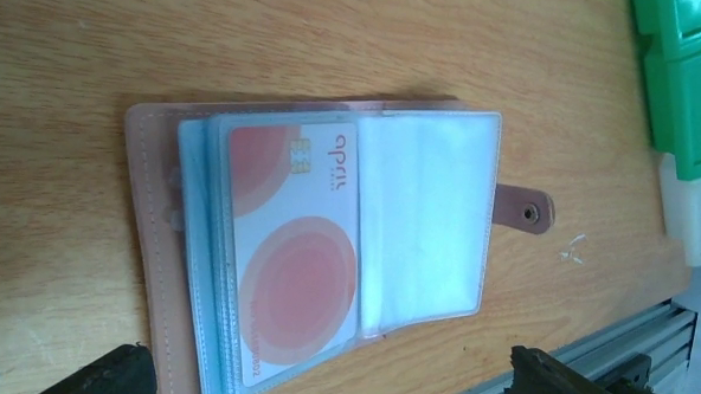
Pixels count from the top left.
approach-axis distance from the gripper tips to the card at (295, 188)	7.1 cm
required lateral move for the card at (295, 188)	left
